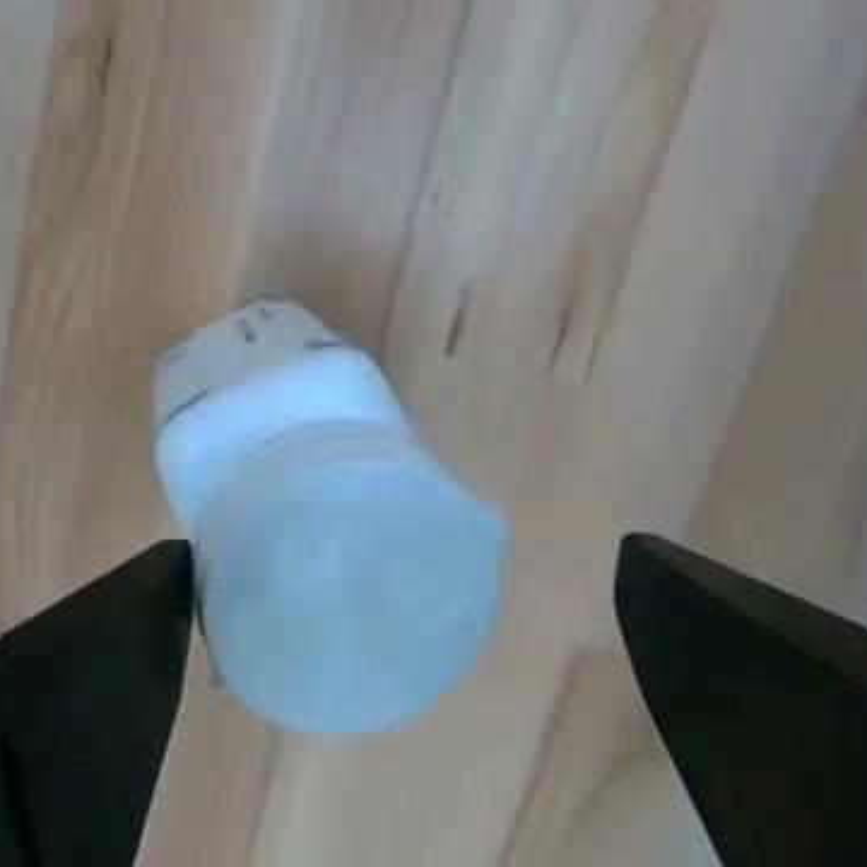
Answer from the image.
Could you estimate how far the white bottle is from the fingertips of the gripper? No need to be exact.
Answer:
roughly 2cm
